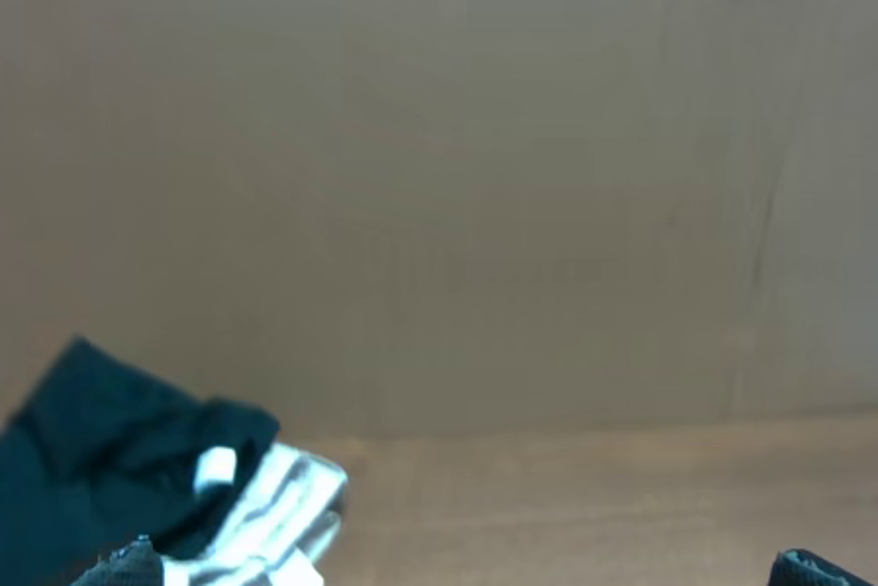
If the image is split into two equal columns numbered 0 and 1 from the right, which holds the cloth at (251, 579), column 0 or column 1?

column 1

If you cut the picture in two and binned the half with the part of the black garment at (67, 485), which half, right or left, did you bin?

left

